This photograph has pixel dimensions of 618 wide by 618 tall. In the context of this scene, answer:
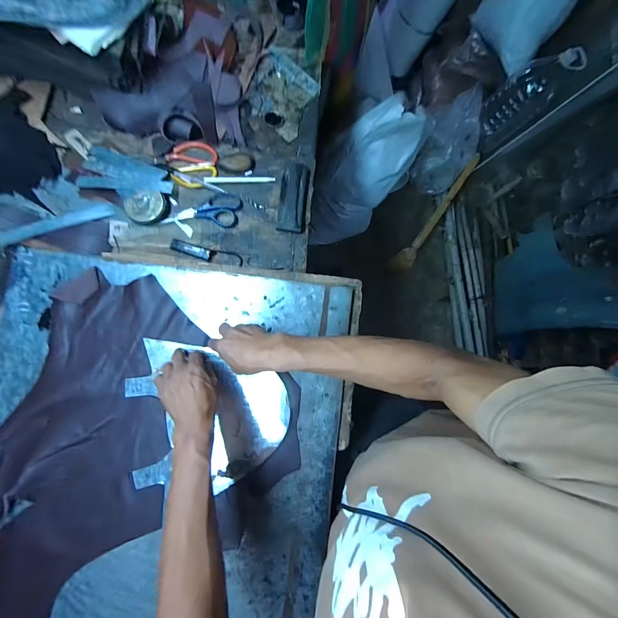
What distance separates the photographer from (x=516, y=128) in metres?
1.241

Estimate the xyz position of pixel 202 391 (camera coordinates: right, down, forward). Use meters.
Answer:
(-0.158, 0.122, 0.423)

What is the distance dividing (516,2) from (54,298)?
1.845 meters

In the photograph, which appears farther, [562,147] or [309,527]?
[562,147]

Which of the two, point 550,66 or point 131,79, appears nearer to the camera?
point 131,79

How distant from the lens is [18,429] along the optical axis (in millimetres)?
477

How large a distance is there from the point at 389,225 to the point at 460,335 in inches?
27.00

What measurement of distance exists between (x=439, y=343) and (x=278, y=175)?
1295 mm

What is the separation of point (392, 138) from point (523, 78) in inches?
26.54

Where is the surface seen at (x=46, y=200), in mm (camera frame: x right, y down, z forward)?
(-520, -215, 565)

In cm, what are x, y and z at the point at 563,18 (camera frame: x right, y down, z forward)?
(100.6, -114.7, 112.8)

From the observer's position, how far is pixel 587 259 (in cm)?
115.3

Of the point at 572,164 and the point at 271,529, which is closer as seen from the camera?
the point at 271,529

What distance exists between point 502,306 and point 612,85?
873 mm

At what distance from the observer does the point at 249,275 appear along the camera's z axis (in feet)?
1.785

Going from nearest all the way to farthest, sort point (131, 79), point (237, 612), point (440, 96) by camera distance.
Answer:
point (237, 612) → point (131, 79) → point (440, 96)

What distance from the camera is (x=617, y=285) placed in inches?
41.47

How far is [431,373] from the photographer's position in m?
0.326

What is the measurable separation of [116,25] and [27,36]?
0.164 metres

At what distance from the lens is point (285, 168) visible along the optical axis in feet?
1.991

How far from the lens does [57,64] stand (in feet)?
1.798

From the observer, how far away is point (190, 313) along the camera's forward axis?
1.761 ft

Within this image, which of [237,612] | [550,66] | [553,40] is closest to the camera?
[237,612]
